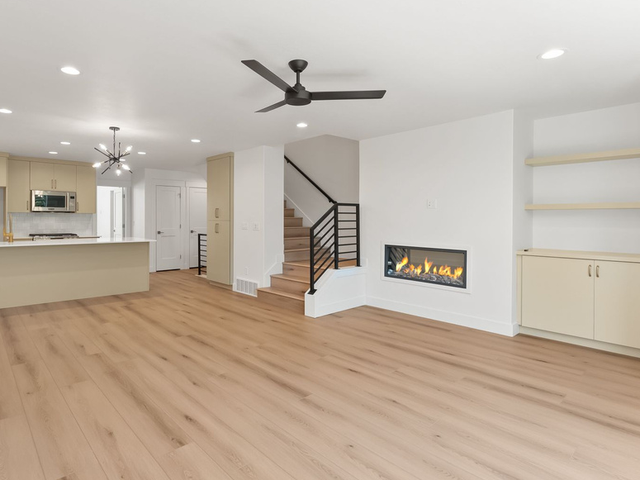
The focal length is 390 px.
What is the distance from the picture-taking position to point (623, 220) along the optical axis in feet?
13.9

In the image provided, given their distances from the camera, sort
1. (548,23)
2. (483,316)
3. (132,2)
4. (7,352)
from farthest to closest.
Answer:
1. (483,316)
2. (7,352)
3. (548,23)
4. (132,2)

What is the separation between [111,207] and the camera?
9230 mm

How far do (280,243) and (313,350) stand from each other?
295 cm

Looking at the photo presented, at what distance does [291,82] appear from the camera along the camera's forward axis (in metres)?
3.23

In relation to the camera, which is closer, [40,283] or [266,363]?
[266,363]

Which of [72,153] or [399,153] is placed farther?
[72,153]

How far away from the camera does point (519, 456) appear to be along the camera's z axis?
2.21 meters

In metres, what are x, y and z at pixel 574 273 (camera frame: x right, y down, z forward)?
(2.50, 0.32, 4.11)

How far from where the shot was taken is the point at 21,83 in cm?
308

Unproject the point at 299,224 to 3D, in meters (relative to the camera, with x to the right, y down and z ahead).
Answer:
(-0.45, -0.33, 7.75)

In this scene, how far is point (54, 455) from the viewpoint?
1943 millimetres

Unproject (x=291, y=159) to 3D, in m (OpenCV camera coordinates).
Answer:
(-0.60, -1.66, 7.78)

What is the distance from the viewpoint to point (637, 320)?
12.4 ft

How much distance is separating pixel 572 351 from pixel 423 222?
6.63 ft

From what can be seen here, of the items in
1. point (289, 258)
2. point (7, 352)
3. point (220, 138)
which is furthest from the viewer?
point (289, 258)

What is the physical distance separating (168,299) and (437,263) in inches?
156

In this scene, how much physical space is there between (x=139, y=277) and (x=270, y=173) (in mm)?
2811

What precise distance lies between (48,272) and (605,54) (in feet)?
22.0

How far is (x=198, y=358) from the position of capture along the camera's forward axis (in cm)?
341

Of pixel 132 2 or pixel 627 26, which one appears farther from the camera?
pixel 627 26

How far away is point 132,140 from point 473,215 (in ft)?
15.7

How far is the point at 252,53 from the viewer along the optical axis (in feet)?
8.74
